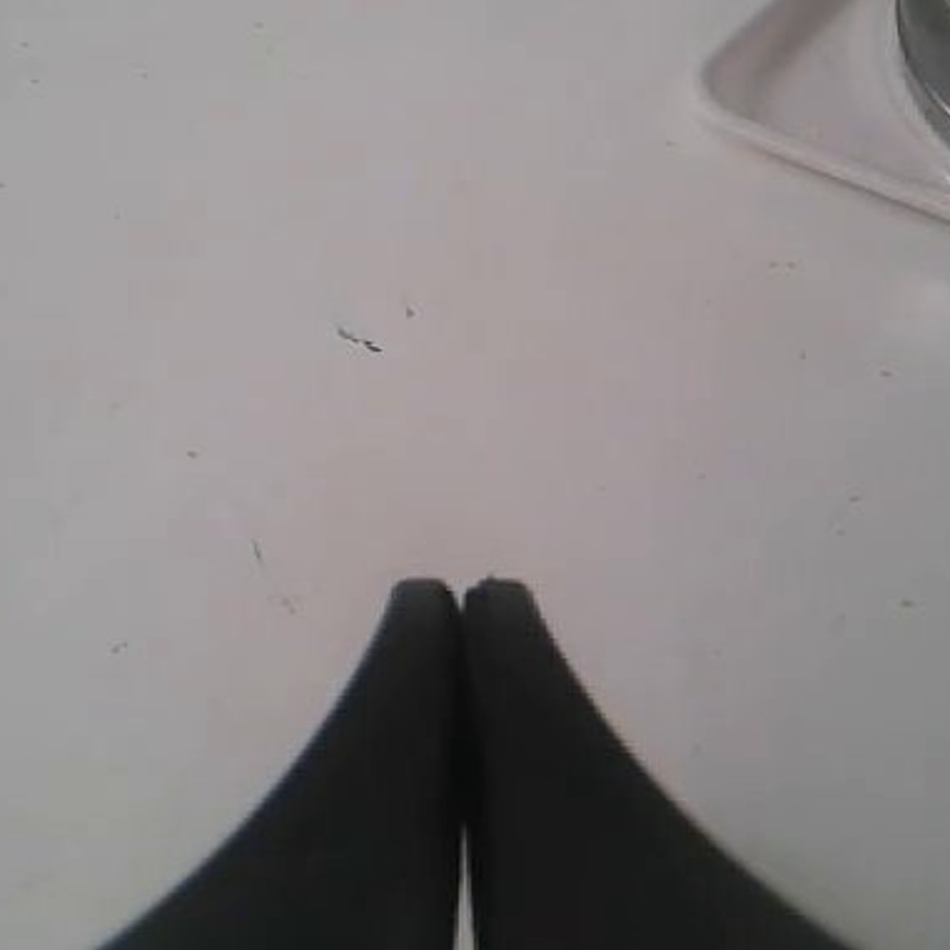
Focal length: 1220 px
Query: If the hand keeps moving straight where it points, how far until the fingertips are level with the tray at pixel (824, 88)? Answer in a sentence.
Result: The gripper's remaining advance to be level with the tray at pixel (824, 88) is 290mm.
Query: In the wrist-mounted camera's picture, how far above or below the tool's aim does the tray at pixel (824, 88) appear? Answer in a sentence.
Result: In the eye-in-hand camera, the up/down gap between the gripper's aim and the tray at pixel (824, 88) is 11mm up.
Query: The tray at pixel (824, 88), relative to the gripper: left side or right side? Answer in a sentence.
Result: Measured against the claw, the tray at pixel (824, 88) lies right.
